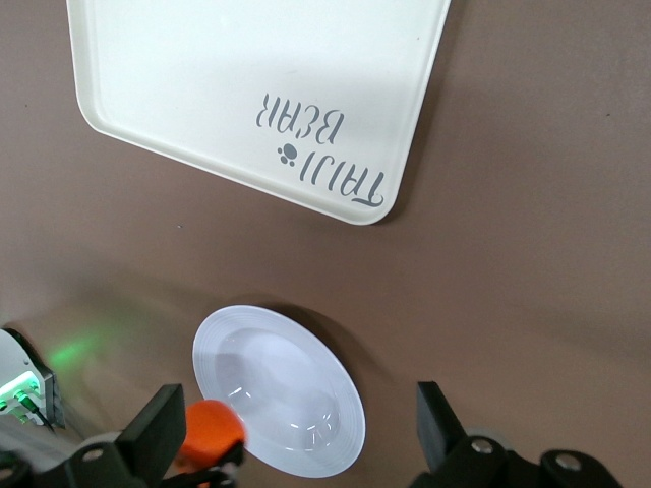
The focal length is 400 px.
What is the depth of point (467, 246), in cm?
31.2
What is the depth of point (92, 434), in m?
0.763
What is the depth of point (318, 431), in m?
0.435
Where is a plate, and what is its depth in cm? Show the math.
Location: (280, 391)
Edges: (216, 312), (346, 468)
Span in pixels = sqrt((346 - 216)^2 + (468 - 312)^2) = 203 px
Actual span ≈ 21.5 cm
Distance = focal length * actual span / span in pixels = 400 * 21.5 / 203 = 42.4 cm
